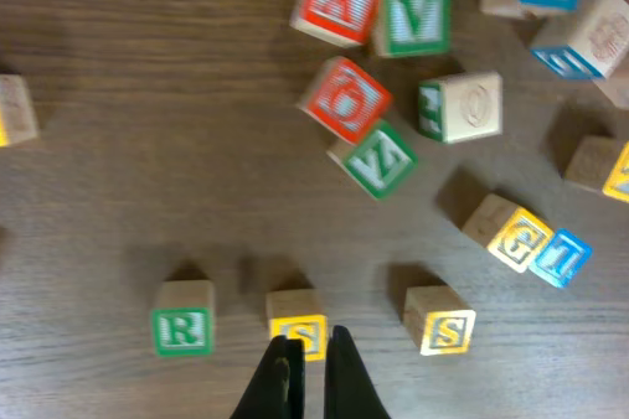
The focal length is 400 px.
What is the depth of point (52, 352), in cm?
24.5
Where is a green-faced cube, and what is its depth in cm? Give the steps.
Pixel: (413, 21)
Opposite edges: (376, 23), (449, 23)
Size in the image = 449 − 376 = 73 px
Physical size ≈ 3.5 cm
Distance = focal length × physical size / size in the image = 400 × 3.5 / 73 = 19.2 cm
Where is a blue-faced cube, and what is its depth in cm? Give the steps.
Pixel: (565, 255)
Opposite edges: (545, 280), (577, 239)
Size in the image = √((577 − 545)² + (280 − 239)²) = 52 px
Physical size ≈ 3.0 cm
Distance = focal length × physical size / size in the image = 400 × 3.0 / 52 = 23.1 cm
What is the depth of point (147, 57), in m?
0.201
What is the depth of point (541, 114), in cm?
24.0
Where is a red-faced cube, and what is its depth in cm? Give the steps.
Pixel: (344, 101)
Opposite edges: (316, 78), (375, 121)
Size in the image = √((375 − 316)² + (121 − 78)²) = 73 px
Physical size ≈ 3.5 cm
Distance = focal length × physical size / size in the image = 400 × 3.5 / 73 = 19.2 cm
